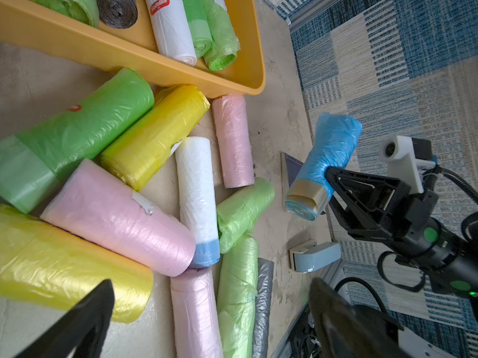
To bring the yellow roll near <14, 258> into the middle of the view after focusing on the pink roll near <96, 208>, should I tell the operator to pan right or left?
Left.
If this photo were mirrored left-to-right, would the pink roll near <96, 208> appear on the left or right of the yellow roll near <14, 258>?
Left.
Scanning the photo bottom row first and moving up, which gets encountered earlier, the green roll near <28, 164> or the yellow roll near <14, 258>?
The yellow roll.
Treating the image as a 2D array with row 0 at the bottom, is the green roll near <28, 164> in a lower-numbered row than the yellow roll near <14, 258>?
No.
